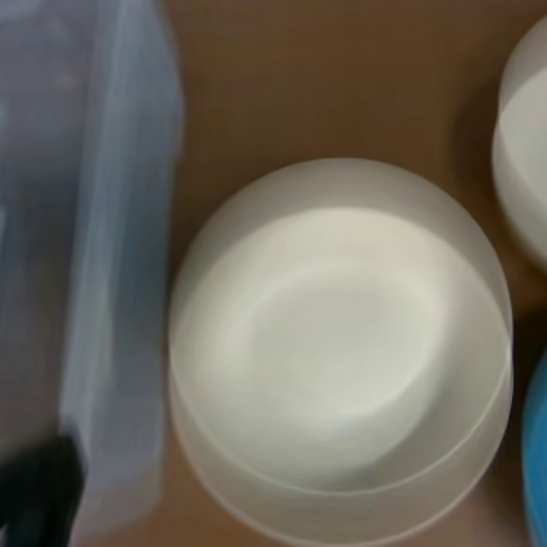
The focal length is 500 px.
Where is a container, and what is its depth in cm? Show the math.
Location: (341, 309)
Endpoints: (170, 352), (509, 352)
Size in the image = 509 - 170 = 339 px
Real size ≈ 22.1 cm
Depth = focal length * real size / size in the image = 500 * 22.1 / 339 = 32.6 cm
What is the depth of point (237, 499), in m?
0.308
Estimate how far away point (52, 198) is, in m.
0.399
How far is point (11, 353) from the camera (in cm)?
35.5
